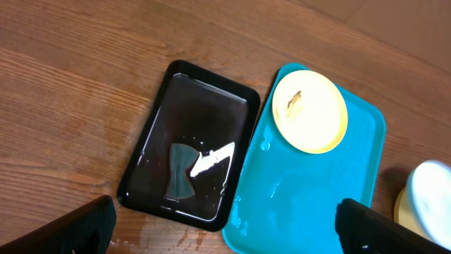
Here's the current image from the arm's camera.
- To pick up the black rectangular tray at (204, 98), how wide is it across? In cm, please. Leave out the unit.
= 19.6
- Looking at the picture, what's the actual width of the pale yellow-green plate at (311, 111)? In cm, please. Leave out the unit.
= 19.0
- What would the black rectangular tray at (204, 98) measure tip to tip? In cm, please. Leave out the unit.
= 28.9
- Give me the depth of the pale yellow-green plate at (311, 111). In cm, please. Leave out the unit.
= 51.9
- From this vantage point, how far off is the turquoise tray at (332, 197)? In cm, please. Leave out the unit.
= 49.0
